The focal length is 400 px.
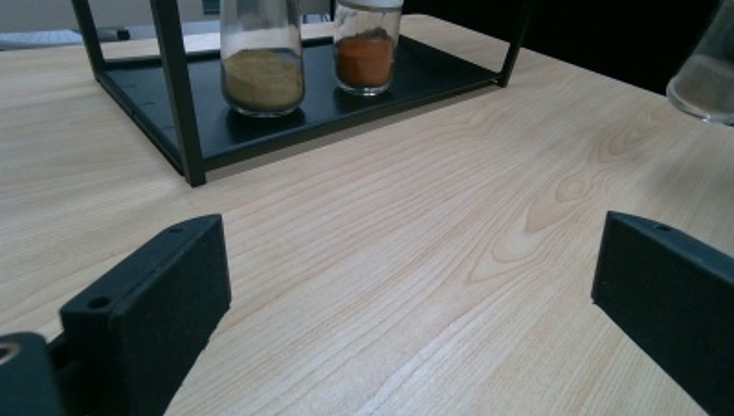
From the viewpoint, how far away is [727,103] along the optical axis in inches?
12.56

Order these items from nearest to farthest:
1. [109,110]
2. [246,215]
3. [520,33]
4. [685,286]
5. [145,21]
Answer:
[685,286], [246,215], [109,110], [520,33], [145,21]

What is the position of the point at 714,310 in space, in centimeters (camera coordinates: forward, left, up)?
(6.8, -6.0, -1.8)

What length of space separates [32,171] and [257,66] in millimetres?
185

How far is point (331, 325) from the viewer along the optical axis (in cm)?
21.9

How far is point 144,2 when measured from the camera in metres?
1.396

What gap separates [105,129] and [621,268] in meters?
0.396

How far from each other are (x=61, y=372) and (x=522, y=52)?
2.573ft

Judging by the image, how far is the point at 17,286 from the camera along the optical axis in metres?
0.215

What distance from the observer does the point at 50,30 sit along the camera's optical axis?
1.299m

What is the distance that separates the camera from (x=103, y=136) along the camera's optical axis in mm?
340

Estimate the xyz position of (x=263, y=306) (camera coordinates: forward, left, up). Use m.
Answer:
(0.224, 0.058, -0.055)

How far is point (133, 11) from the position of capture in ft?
4.561

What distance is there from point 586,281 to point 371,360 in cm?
16.1

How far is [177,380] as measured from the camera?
75 mm

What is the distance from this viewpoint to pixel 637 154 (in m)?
0.430

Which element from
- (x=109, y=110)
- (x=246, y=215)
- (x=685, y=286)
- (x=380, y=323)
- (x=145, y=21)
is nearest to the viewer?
(x=685, y=286)

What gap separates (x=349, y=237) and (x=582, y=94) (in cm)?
47.0

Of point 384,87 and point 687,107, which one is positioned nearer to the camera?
point 687,107

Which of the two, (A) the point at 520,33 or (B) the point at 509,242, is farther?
(A) the point at 520,33

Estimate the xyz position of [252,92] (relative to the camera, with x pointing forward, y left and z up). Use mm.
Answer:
(349, 101, 101)

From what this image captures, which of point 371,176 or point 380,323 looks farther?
point 371,176

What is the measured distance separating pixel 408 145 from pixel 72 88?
34.2cm
